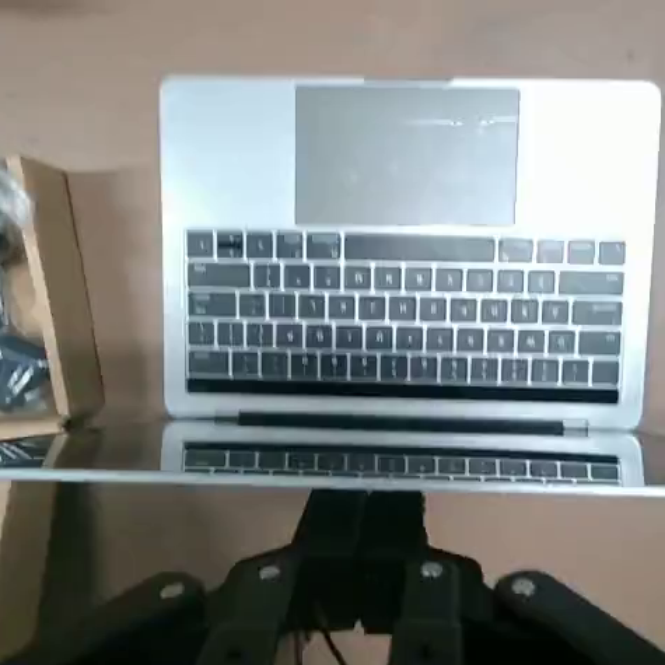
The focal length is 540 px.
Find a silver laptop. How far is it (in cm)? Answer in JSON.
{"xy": [395, 255], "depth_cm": 33.6}
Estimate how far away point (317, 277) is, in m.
0.338
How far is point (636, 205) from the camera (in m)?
0.329
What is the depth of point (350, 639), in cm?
36.6
